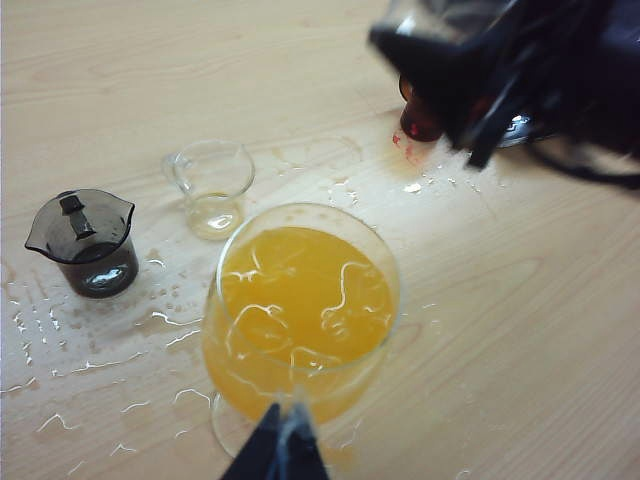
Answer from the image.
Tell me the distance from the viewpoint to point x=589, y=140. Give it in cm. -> 24.9 centimetres
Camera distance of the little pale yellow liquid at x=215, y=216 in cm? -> 39.5 centimetres
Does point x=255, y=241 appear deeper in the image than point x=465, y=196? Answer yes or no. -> No
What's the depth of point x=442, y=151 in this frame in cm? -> 49.5 centimetres
